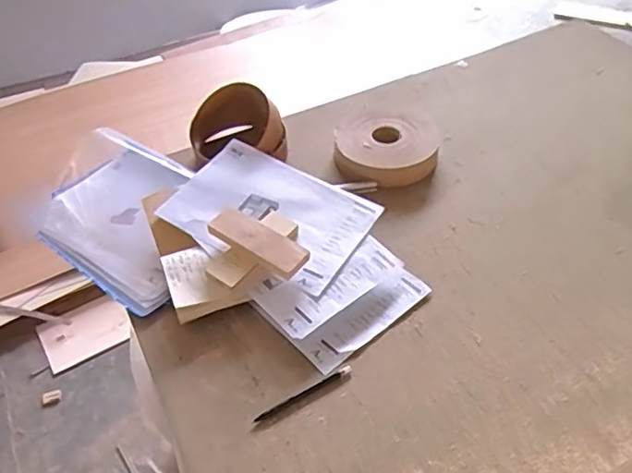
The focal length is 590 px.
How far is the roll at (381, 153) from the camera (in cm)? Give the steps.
Edge pixels: (333, 145), (440, 145)
Real size parallel to the image plane ≈ 18.9 cm
Size in pixels = 440 − 333 = 107 px
Distance = focal length × real size / size in pixels = 590 × 18.9 / 107 = 104.2 cm
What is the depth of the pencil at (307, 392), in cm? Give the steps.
Edge pixels: (252, 421), (350, 367)
Real size parallel to the image plane ≈ 13.9 cm
Size in pixels = √((350 − 252)² + (421 − 367)²) = 112 px
Distance = focal length × real size / size in pixels = 590 × 13.9 / 112 = 73.2 cm
